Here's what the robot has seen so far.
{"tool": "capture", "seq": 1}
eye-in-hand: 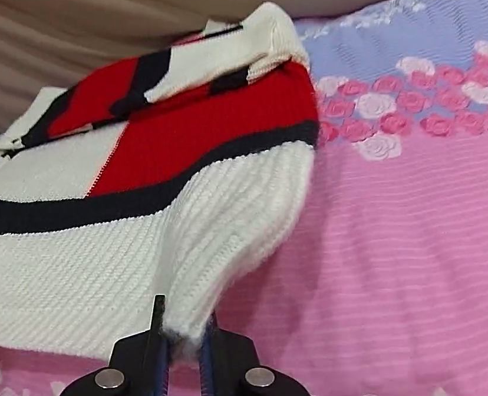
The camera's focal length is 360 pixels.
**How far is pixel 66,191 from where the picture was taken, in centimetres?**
Close to 29.8 centimetres.

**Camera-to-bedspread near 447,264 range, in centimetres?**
Depth: 17.7 centimetres.

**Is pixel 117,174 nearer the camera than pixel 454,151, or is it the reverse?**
That's pixel 454,151.

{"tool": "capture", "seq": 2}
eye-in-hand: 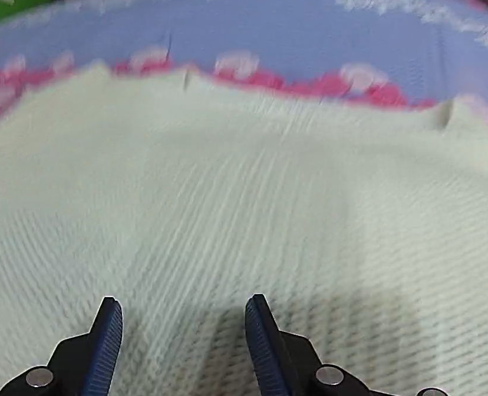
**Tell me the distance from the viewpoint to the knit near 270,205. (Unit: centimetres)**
The knit near 270,205 sits about 15.6 centimetres away.

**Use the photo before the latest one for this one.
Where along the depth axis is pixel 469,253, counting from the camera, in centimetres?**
I'd estimate 17.6 centimetres.

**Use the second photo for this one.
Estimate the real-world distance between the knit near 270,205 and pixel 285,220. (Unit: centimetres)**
About 1.0 centimetres apart.

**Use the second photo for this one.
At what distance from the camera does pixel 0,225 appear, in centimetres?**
I'd estimate 16.2 centimetres.

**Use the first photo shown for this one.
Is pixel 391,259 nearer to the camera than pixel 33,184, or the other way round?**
Pixel 391,259 is nearer the lens.

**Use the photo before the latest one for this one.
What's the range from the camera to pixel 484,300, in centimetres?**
Depth: 15.4 centimetres.

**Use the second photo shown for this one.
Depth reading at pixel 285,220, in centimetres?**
Close to 15.0 centimetres.

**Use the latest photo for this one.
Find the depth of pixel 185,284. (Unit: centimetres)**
Somewhere near 13.4 centimetres.

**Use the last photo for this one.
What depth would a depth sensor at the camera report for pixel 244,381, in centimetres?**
Maybe 10.8 centimetres.

